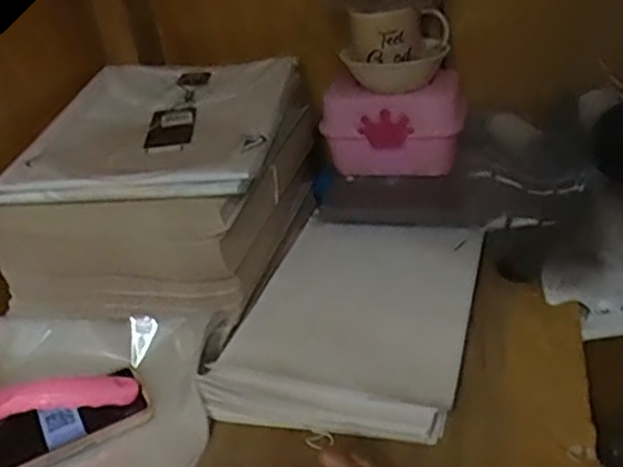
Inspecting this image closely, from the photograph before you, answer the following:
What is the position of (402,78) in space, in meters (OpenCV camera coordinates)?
(0.109, -0.187, 0.831)

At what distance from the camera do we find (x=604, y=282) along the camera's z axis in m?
0.728

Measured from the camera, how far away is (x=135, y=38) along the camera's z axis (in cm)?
94.6

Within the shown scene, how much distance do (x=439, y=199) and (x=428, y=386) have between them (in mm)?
262

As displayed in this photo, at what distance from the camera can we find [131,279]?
71.5 cm

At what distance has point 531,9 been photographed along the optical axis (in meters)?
0.898

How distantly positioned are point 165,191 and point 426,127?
33.3 cm

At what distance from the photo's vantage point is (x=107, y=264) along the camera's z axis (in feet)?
2.341

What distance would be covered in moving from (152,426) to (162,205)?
0.204m

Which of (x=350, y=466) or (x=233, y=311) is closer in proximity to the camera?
(x=350, y=466)

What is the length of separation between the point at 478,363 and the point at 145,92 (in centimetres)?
51.6

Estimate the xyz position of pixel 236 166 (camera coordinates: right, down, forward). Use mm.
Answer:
(-71, -64, 664)

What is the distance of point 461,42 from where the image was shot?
42.40 inches

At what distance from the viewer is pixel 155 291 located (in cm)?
71.3

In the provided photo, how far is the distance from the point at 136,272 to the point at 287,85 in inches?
12.13

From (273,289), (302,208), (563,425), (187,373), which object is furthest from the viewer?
(302,208)

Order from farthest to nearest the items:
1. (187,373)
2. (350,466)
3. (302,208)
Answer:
(302,208), (187,373), (350,466)

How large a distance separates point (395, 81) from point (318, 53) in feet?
0.568

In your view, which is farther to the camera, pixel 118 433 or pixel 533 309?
pixel 533 309

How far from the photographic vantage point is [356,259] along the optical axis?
30.21 inches

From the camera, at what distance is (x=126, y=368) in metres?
0.697

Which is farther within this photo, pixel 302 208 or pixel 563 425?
pixel 302 208

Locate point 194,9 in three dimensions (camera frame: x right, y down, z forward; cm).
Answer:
(-17.1, -32.7, 101.9)
